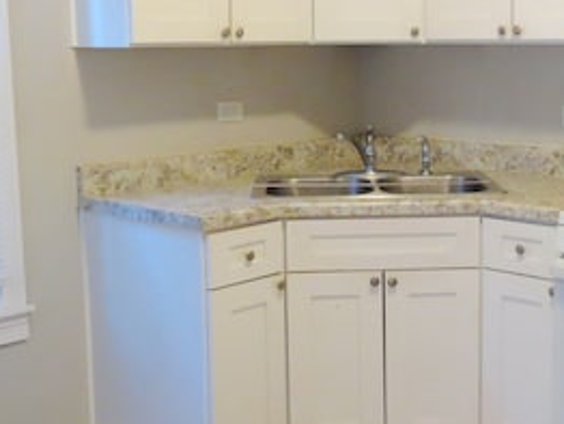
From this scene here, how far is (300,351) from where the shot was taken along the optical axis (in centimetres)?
319

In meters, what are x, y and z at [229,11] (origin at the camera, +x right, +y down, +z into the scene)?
(-0.18, -0.70, 3.32)

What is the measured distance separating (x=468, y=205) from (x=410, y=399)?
679mm

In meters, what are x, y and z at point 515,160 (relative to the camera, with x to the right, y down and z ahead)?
(0.92, -0.20, 3.67)

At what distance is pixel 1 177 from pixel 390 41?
145 centimetres

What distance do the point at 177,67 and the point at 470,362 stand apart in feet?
4.95

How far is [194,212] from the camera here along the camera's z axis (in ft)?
9.77

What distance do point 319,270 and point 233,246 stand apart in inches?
12.3

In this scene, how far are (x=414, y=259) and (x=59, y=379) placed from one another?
50.9 inches

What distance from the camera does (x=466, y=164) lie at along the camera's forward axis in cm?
384

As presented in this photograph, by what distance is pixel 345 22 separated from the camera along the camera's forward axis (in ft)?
11.6

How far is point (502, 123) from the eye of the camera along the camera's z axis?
3.71 meters

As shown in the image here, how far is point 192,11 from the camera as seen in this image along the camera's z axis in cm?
322

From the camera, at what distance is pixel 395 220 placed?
10.2 feet

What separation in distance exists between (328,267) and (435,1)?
1.09m

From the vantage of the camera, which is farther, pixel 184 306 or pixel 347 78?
pixel 347 78

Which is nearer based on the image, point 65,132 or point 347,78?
point 65,132

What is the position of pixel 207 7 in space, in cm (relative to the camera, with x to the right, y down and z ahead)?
(-25, -70, 326)

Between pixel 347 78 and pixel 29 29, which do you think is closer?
pixel 29 29

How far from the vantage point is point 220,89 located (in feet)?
12.2

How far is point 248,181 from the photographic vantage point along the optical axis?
3.68m
